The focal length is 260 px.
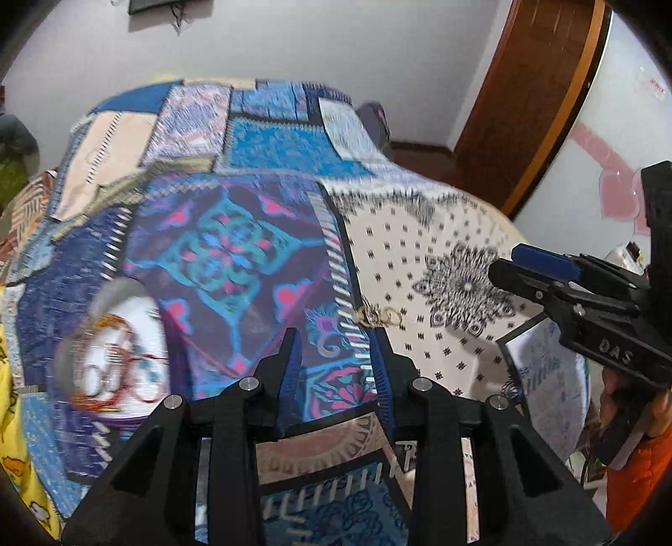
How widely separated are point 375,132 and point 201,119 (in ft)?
3.630

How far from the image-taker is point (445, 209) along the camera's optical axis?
291 millimetres

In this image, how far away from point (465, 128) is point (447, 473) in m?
2.272

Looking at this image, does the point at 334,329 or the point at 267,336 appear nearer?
the point at 267,336

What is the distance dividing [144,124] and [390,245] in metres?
0.564

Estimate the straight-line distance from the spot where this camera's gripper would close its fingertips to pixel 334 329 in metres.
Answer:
0.064

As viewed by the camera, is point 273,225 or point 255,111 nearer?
point 273,225

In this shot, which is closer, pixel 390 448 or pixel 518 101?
pixel 390 448

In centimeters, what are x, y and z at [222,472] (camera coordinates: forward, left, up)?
(4.1, 2.6, -4.6)

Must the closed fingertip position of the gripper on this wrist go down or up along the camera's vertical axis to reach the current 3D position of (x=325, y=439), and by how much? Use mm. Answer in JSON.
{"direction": "down", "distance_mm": 69}

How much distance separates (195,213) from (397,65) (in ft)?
5.412

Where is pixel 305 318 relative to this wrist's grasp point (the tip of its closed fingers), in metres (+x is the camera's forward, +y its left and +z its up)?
(0.059, 0.023, -0.001)

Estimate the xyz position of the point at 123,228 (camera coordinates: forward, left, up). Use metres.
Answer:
(0.177, 0.200, 0.039)

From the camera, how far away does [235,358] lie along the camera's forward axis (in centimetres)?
15.4

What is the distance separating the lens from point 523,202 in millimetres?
943

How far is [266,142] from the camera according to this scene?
0.466 m

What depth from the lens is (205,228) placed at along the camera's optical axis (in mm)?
197

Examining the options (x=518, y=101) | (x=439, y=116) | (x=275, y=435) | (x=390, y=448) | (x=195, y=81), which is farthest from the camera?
(x=439, y=116)

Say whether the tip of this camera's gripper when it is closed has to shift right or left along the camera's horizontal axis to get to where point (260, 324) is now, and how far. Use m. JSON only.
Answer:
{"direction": "left", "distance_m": 0.054}

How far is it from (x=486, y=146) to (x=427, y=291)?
1.924 m

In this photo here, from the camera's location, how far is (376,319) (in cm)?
21.0

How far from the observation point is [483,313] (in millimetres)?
204

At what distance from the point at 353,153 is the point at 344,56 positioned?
107.7 cm

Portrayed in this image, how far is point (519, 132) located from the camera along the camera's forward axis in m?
1.238

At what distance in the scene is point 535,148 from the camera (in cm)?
115.7

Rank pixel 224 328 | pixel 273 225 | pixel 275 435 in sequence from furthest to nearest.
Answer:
pixel 273 225 → pixel 224 328 → pixel 275 435

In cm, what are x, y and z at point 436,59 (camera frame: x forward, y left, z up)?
(119.7, -66.5, 141.8)
